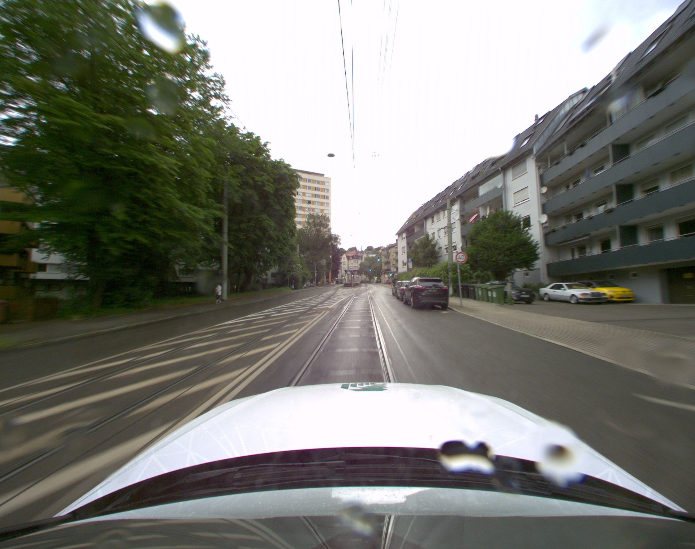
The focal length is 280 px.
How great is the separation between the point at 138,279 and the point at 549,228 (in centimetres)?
3188

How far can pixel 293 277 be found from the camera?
5041 cm

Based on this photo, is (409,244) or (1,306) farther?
(409,244)

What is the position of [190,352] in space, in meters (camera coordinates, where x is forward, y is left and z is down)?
(6.52, 3.54, 1.75)

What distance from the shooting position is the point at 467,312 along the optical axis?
1279 cm

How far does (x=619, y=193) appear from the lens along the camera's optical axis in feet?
57.8

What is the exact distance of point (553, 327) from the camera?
8.20 metres

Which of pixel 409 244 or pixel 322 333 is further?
pixel 409 244

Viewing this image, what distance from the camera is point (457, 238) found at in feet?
125

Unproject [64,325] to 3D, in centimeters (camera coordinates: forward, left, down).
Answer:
(1123, 1078, 194)

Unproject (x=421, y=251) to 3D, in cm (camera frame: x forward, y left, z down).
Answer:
(4100, -1102, -338)

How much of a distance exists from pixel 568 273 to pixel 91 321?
30.4 meters

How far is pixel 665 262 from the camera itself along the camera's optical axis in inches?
618

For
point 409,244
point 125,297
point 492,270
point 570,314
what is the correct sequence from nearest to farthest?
point 570,314
point 125,297
point 492,270
point 409,244

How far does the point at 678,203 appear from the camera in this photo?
13.9 m

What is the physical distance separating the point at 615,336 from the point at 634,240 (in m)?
16.8

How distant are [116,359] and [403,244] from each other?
53994 mm

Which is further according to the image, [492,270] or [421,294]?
[492,270]

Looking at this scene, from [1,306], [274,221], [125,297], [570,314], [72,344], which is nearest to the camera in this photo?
[72,344]

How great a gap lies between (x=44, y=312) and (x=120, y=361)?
11.1m

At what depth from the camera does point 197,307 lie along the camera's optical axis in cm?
1824

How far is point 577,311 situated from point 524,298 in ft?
14.9

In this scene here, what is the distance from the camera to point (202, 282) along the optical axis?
4978 cm
